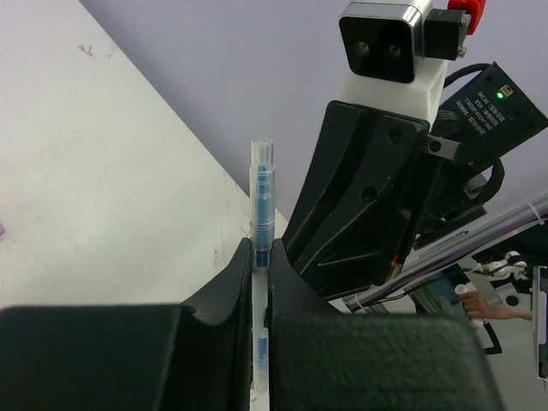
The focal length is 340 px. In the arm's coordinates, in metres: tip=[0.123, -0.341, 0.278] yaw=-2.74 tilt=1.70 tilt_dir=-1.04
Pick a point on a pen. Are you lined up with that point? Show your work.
Pen: pixel (263, 183)
Where the gripper would land if it went straight down: (260, 263)
Offset right in the picture ≈ -0.028 m
Offset up in the picture ≈ 0.001 m
Picture right, in the arm's axes = (cos(yaw), sin(yaw)) = (cos(-2.74), sin(-2.74)) = (-0.920, -0.391)
Picture up, in the arm's axes = (-sin(yaw), cos(yaw)) = (0.391, -0.920)
Move = offset right × picture right + offset up × picture up = -0.028 × (-0.920, -0.391) + 0.001 × (0.391, -0.920) = (0.026, 0.010) m
New position = tip + move = (0.123, -0.341) + (0.026, 0.010) = (0.149, -0.331) m
Length of the move = √(0.026² + 0.010²) = 0.028 m
Lined up (within 0.02 m)? 0.028 ≥ 0.02, so no
